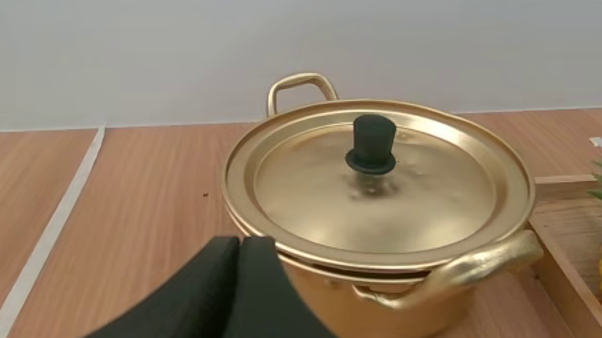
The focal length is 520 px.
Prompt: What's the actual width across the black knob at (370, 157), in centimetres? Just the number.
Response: 2.1

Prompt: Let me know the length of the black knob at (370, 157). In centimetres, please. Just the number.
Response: 3.2

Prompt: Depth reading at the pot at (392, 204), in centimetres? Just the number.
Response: 26.2

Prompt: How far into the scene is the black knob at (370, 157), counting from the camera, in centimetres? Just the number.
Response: 28.4

